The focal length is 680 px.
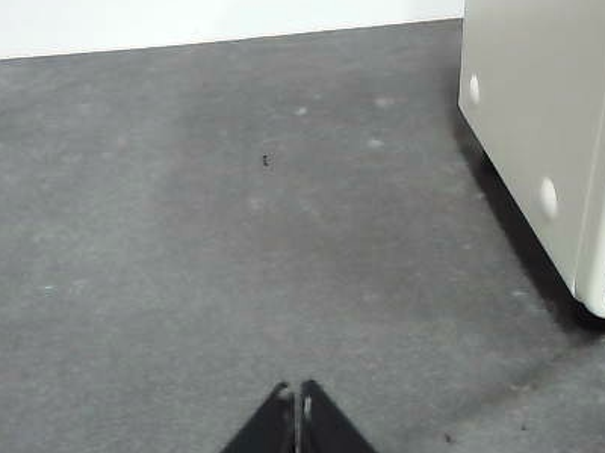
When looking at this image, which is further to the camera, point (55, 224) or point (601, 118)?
point (55, 224)

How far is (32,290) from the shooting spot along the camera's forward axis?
0.35m

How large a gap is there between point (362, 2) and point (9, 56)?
0.35m

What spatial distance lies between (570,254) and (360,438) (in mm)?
201

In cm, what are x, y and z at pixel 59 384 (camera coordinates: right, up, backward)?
(-10.4, -6.8, -29.4)

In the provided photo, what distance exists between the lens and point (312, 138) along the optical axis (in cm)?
48.7

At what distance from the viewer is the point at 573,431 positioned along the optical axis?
25.3cm

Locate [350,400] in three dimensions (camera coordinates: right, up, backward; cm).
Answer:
(1.9, -7.0, -27.4)

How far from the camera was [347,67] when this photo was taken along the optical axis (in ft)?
1.99

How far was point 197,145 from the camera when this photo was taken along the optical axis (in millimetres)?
492

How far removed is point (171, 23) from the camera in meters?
0.68

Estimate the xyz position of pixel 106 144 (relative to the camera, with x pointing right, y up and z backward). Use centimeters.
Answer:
(-14.4, 6.1, -50.7)

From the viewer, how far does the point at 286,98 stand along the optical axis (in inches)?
21.86

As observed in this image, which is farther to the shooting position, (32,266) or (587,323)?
(32,266)

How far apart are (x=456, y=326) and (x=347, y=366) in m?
0.05

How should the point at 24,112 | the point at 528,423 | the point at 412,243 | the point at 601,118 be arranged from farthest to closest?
the point at 24,112 → the point at 412,243 → the point at 528,423 → the point at 601,118

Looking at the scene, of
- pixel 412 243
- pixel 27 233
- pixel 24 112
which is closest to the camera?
pixel 412 243

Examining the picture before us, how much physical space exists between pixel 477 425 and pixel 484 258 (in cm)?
11.0

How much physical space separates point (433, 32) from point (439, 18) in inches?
1.55

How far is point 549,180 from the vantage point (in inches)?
11.24

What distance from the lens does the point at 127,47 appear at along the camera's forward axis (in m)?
0.69

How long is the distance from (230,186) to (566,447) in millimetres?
258
